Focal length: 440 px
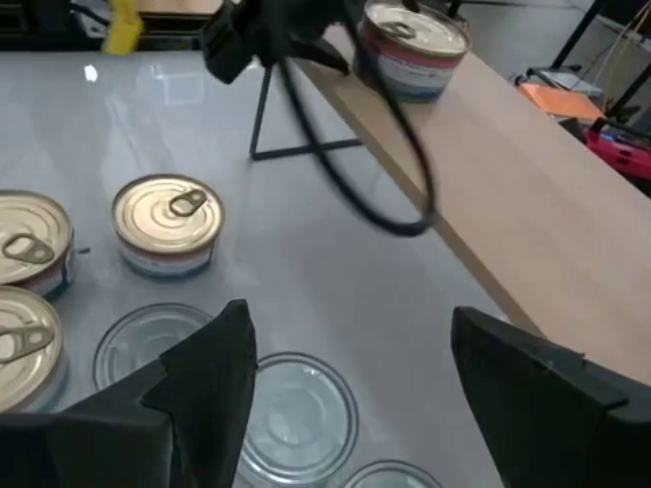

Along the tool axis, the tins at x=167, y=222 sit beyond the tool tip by twenty-three centimetres.
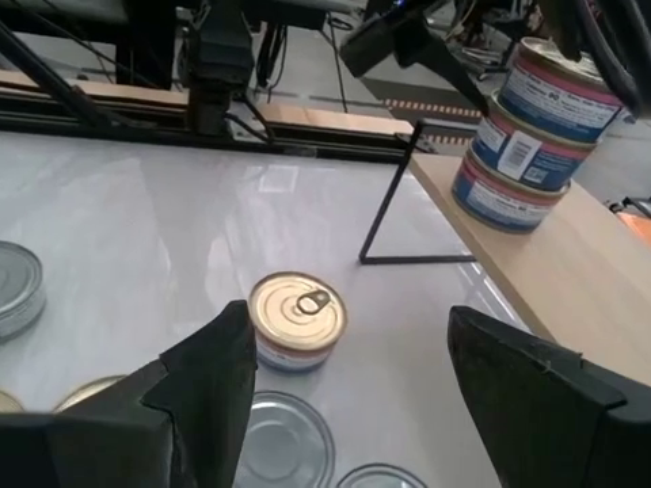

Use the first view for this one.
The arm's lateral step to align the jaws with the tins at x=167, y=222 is thirteen centimetres to the left.
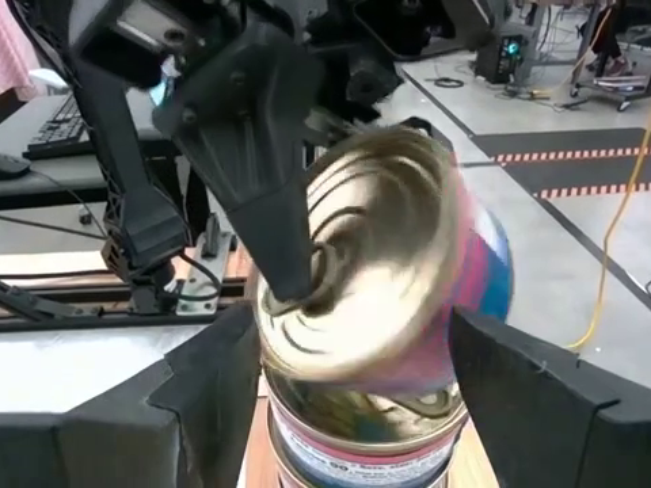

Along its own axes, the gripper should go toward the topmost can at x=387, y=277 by one centimetre to the right and zero centimetres up.
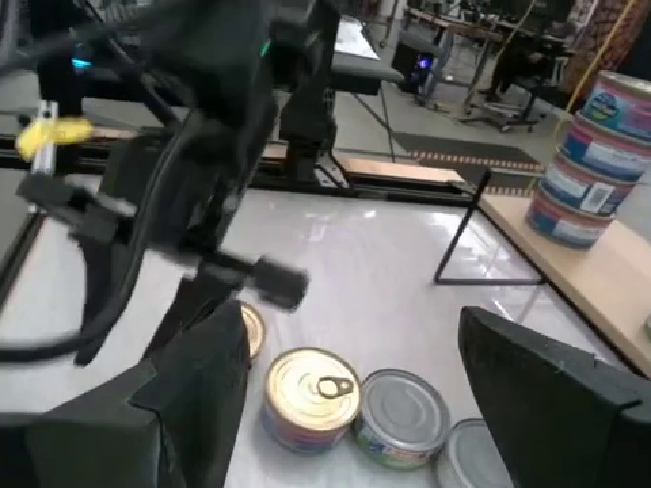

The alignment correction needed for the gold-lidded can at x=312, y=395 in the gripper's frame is two centimetres to the left and twenty centimetres down.
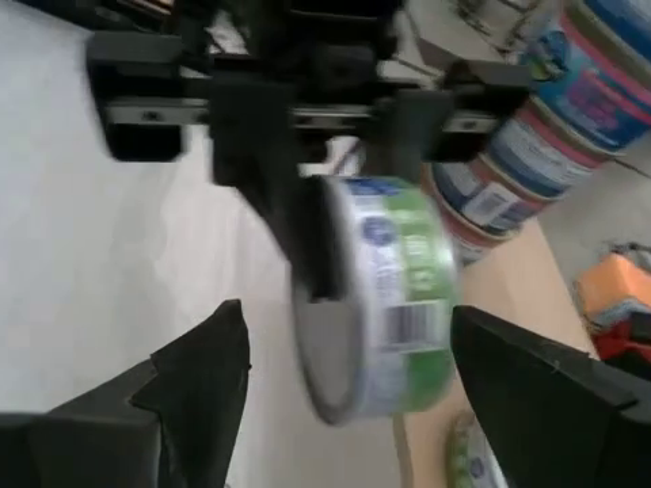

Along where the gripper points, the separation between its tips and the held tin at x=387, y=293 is one centimetre.
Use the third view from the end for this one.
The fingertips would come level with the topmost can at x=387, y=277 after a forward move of two centimetres.
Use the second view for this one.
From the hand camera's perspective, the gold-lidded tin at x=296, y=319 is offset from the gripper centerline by thirteen centimetres down.
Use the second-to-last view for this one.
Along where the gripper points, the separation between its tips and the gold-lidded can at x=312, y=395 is twenty-one centimetres.
